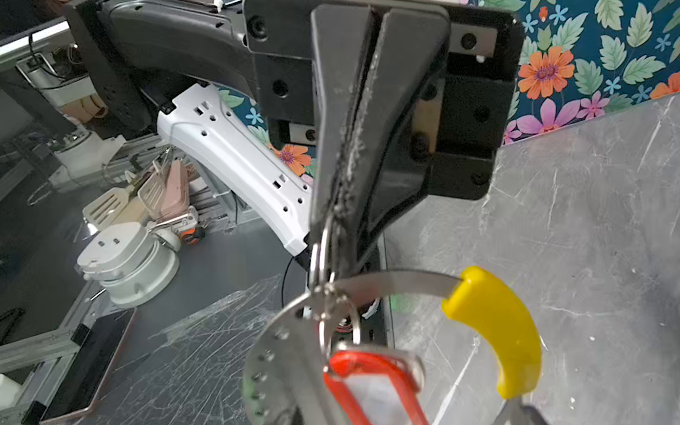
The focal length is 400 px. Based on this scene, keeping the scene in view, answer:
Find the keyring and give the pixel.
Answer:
(265, 378)

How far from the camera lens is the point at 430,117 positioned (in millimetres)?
140

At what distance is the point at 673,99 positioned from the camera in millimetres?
597

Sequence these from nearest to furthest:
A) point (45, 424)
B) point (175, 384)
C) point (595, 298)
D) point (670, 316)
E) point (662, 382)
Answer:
1. point (662, 382)
2. point (670, 316)
3. point (595, 298)
4. point (175, 384)
5. point (45, 424)

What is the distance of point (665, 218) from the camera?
45.6cm

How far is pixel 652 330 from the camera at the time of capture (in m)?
0.377

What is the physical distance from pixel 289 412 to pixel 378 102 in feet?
0.244

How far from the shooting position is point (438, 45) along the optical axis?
4.68 inches

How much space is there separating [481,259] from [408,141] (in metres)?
0.433

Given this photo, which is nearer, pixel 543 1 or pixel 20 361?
pixel 543 1

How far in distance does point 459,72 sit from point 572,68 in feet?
2.190

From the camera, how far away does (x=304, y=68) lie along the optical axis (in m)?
0.158

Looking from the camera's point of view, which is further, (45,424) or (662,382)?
(45,424)

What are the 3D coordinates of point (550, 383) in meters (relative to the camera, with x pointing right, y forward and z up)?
(0.220, 0.387, -0.167)

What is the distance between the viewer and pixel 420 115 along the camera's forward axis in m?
0.139

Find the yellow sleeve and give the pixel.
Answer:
[498, 330]

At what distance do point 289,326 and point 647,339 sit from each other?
0.444m

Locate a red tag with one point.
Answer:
(376, 396)

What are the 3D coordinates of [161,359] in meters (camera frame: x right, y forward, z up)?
(-0.248, 0.628, -0.197)

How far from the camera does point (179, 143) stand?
0.434m
